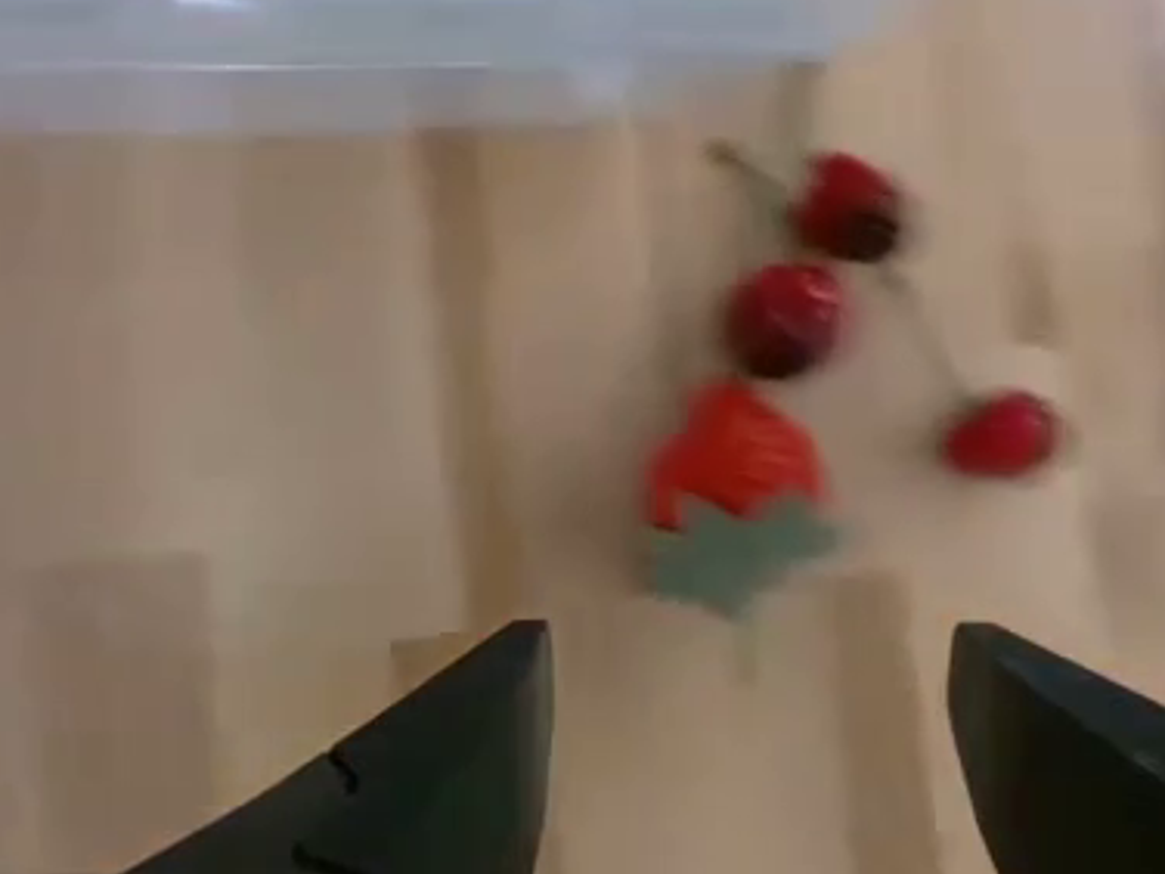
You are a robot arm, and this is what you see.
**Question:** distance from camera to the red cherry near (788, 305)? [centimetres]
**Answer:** I'd say 19.3 centimetres.

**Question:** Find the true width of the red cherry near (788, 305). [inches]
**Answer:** Something like 0.9 inches.

